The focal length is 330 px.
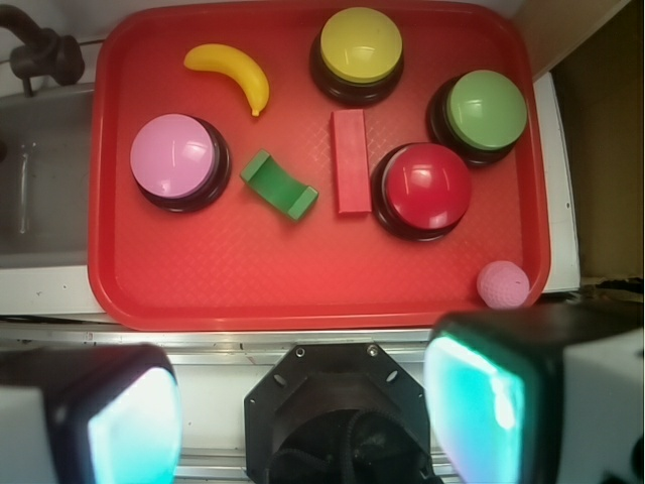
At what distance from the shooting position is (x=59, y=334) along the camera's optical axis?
0.30 m

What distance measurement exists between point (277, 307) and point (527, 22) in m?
0.35

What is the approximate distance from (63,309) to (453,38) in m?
0.45

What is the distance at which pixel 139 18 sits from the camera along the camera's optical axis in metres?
0.30

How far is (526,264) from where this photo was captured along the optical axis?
0.29 metres

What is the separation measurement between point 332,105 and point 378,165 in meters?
0.07

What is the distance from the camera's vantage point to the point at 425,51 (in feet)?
1.00

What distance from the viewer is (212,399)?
0.29 meters

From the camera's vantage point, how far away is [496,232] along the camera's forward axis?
0.30 meters

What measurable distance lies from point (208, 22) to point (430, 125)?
23.0cm

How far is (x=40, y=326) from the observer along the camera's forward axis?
29.9 cm

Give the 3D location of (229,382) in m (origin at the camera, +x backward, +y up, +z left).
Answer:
(-0.290, -0.120, 0.068)

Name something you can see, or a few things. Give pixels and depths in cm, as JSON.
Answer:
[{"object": "red block", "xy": [352, 160], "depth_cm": 28.4}, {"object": "yellow button", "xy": [360, 47], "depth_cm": 27.1}, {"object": "green arched block", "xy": [279, 184], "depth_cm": 28.2}, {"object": "red tray", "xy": [302, 292], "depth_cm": 29.2}, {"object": "pink button", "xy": [176, 158], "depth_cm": 26.5}, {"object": "banana", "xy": [234, 73], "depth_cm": 29.2}]

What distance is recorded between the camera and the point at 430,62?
11.92 inches

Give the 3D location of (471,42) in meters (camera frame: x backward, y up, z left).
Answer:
(-0.305, 0.197, -0.159)
